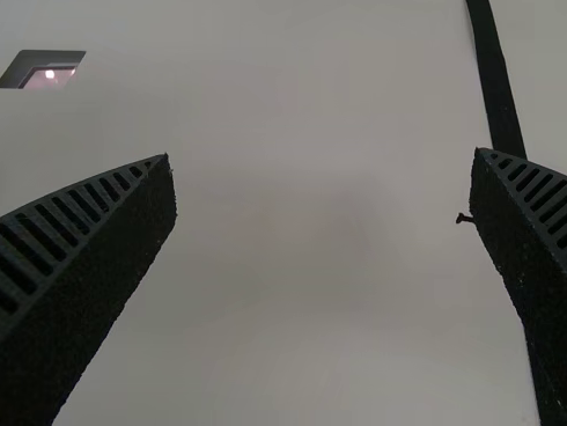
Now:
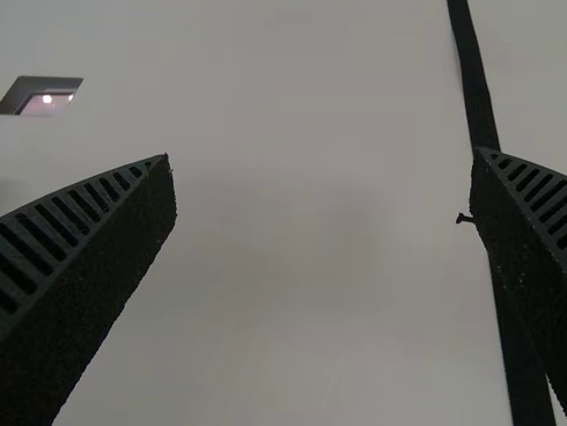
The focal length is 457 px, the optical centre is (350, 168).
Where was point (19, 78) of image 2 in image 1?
[21, 52]
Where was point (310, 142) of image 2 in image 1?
[319, 113]
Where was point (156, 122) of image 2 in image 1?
[160, 94]
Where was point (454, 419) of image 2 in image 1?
[472, 391]
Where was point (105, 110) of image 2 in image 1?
[108, 83]
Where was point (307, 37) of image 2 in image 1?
[314, 7]
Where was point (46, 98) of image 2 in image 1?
[49, 73]
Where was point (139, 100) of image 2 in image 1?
[142, 72]
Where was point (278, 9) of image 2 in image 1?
out of view
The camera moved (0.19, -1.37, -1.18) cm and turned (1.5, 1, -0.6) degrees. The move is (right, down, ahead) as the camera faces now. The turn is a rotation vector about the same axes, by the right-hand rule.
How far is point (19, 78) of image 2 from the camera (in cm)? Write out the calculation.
Same point in image 1: (21, 52)
Lens distortion: small
Corrected for the turn = (21, 52) rotated by (-1.5, -1, 0.6) degrees = (12, 60)
Disparity in y = 60 - 78 = -18 px
Pixels from centre = 60 - 168 = -108 px
Depth = (focal length * move down - pixels from centre * move ahead) / disparity = (457 * (-1.37) - (-108) * (-1.18)) / (-18) = (-626.09 - 127.44) / (-18) = -753.53 / (-18) = 41.9 cm
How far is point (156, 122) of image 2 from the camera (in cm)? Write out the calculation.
Same point in image 1: (160, 94)
Lens distortion: small
Corrected for the turn = (160, 94) rotated by (-1.5, -1, 0.6) degrees = (152, 104)
Disparity in y = 104 - 122 = -18 px
Pixels from centre = 104 - 168 = -64 px
Depth = (focal length * move down - pixels from centre * move ahead) / disparity = (457 * (-1.37) - (-64) * (-1.18)) / (-18) = (-626.09 - 75.52) / (-18) = -701.61 / (-18) = 39.0 cm
